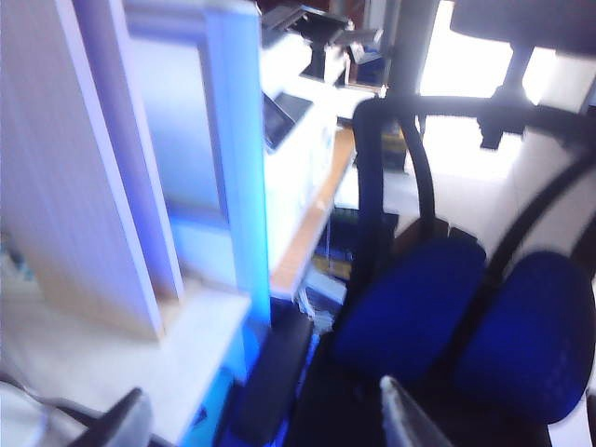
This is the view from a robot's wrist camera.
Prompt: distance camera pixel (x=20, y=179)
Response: 48.8 centimeters

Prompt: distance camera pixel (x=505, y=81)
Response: 74.3 centimeters

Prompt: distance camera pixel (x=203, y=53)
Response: 45.1 centimeters

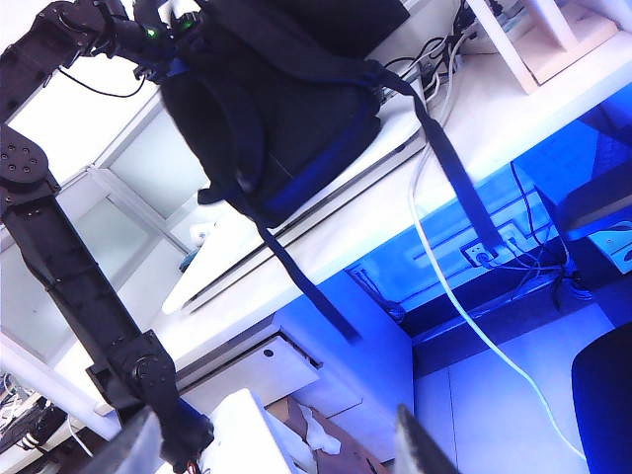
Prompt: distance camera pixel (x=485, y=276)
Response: 141.4 centimeters

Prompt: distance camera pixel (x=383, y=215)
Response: 68.3 centimeters

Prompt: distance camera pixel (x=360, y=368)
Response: 114.3 centimeters

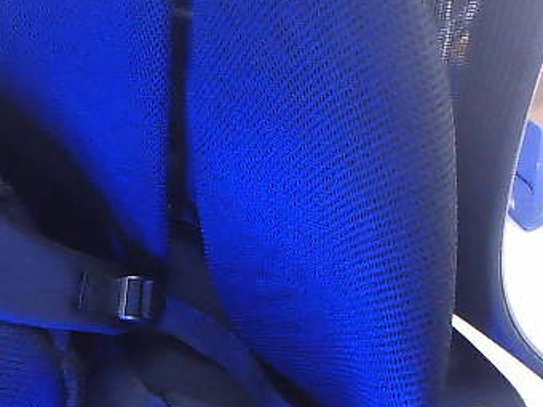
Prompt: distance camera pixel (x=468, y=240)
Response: 39.4 centimeters

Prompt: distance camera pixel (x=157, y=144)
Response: 44.4 centimeters

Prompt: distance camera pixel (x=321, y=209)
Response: 33.7 centimeters

